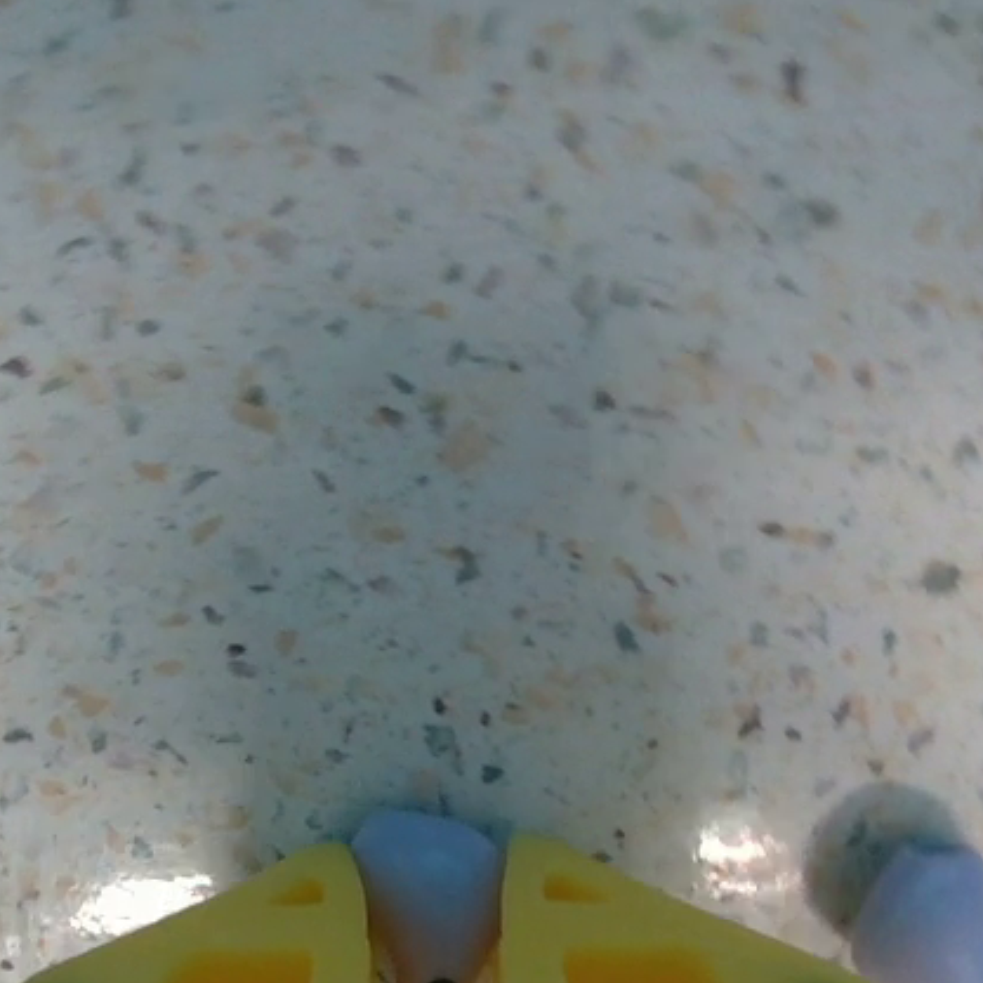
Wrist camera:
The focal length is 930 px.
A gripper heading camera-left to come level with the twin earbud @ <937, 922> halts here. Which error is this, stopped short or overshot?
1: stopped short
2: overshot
2
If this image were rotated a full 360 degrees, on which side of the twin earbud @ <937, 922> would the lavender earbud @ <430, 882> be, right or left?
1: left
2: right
1
